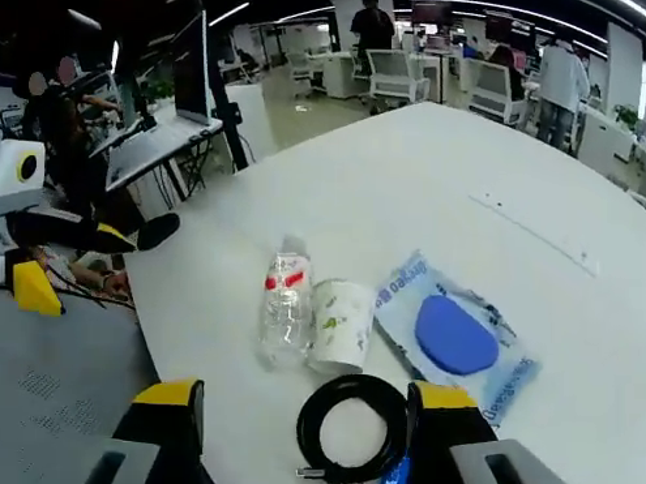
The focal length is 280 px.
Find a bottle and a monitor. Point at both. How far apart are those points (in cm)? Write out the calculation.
Bottle: at (286, 305), depth ~ 27.8 cm
Monitor: at (192, 71), depth ~ 44.4 cm
Difference across the image ~ 50.2 cm
Depth difference = 44.4 - 27.8 = 16.6 cm
Total distance = sqrt(difference across the image**2 + depth difference**2) = sqrt(50.2**2 + 16.6**2) = 52.9 cm
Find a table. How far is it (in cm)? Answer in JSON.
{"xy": [499, 168], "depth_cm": 49.0}
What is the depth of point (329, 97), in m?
3.86
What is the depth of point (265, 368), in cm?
28.4
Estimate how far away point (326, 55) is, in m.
3.28
